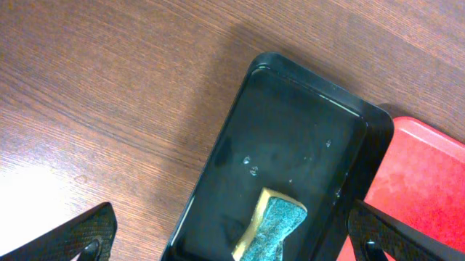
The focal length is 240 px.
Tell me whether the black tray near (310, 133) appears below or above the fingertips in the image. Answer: Above.
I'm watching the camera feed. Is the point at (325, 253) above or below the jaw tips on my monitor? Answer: Below.
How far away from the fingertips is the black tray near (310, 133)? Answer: 0.228m.
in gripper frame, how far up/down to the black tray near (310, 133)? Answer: Down 0.062m.
